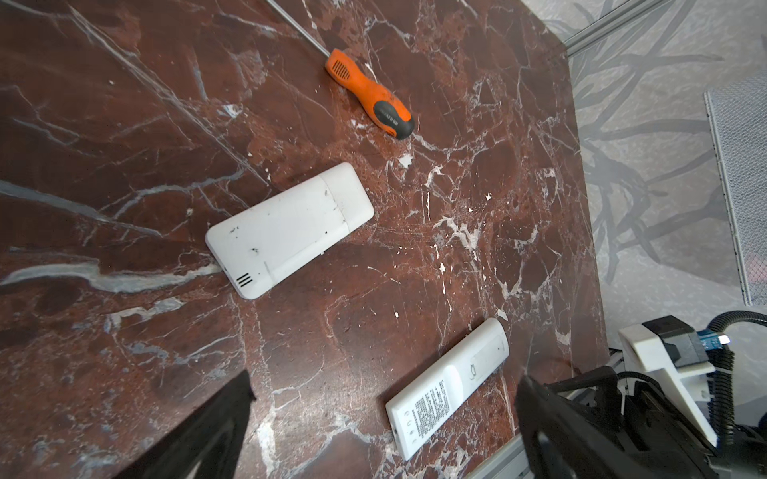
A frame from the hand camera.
* **Euclidean distance to the screwdriver from fingertips:** 9.4 in
* **Euclidean distance to the long white remote control at (419,410) from fingertips:** 7.6 in
